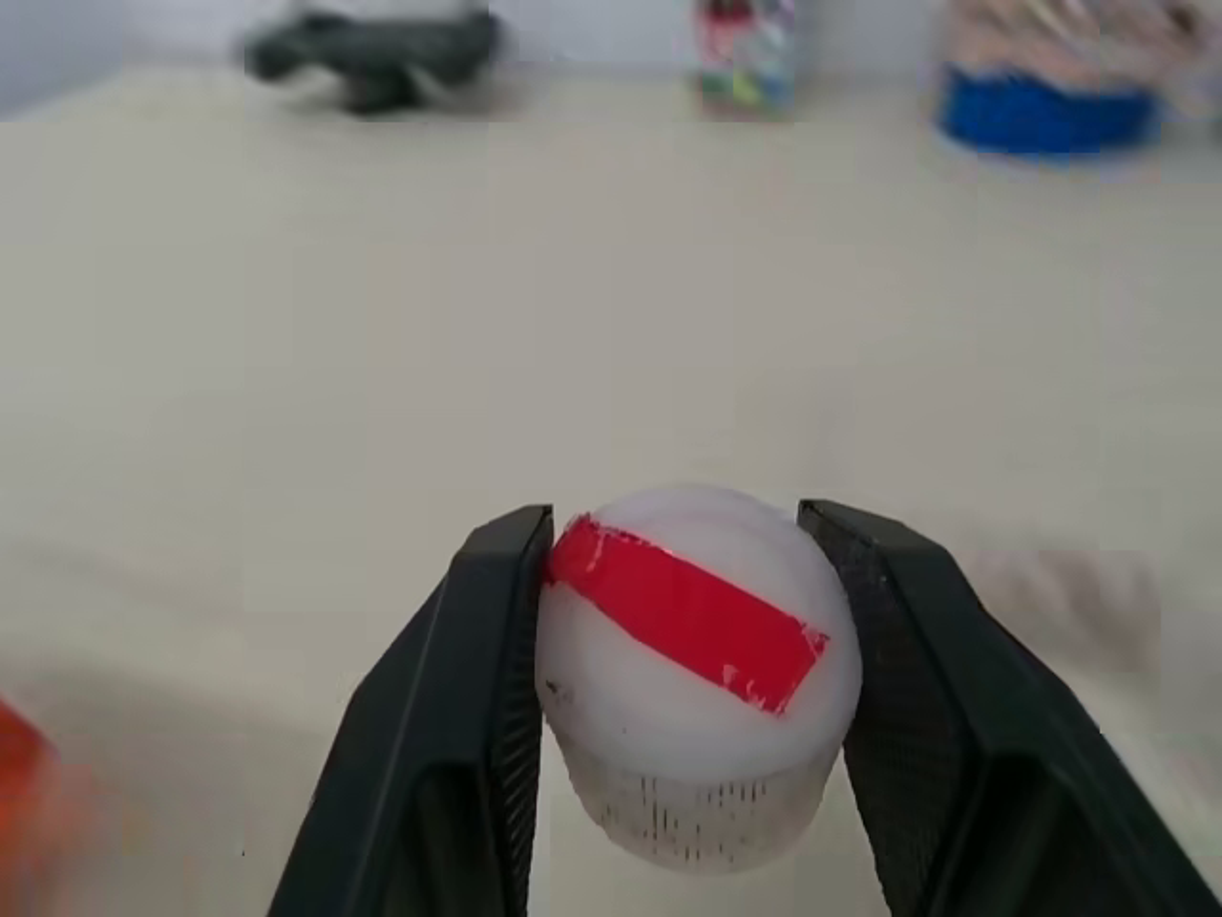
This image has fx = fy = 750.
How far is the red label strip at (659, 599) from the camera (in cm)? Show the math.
True span ≈ 2.8 cm
Opposite edges: (558, 545), (803, 677)
Span in pixels = √((803 − 558)² + (677 − 545)²) = 278 px
Distance = focal length × true span / span in pixels = 750 × 2.8 / 278 = 7.6 cm
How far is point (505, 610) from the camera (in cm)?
7.1
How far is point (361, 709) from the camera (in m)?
0.064
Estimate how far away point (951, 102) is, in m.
0.517
